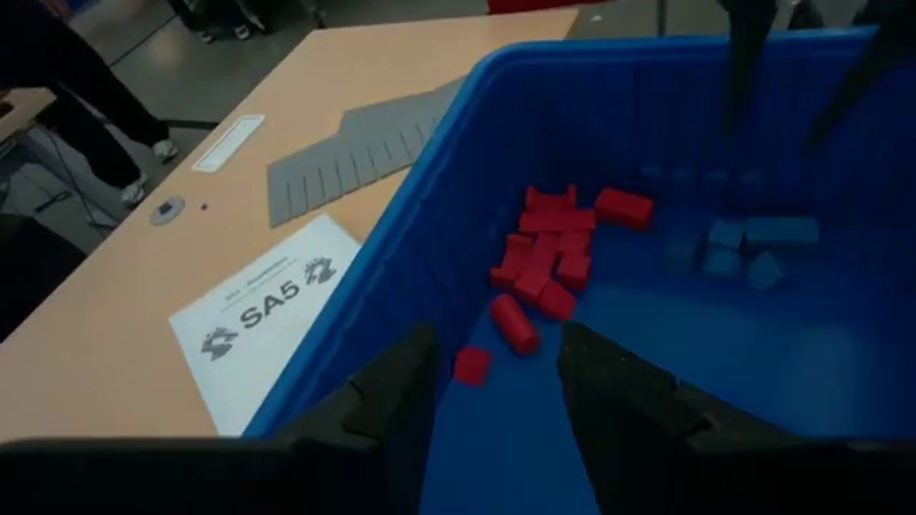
If a robot asked for the item further left, in the camera's view, chose wrongly, which did it take, the red block at <507, 314> or the blue block at <765, 271>? the blue block
A stop to keep the blue block at <765, 271> from being shoved away by the gripper should go on which side of the blue block at <765, 271>, left or right, in the camera's view? right
